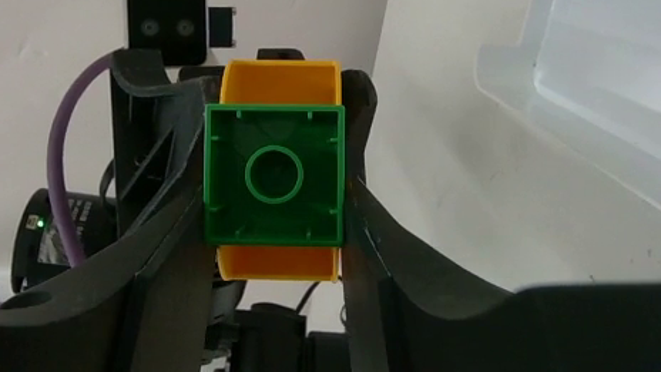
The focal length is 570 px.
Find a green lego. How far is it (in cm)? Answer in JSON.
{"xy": [272, 156], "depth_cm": 12.9}
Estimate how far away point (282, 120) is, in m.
0.130
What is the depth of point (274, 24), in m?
0.734
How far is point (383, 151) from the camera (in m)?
0.608
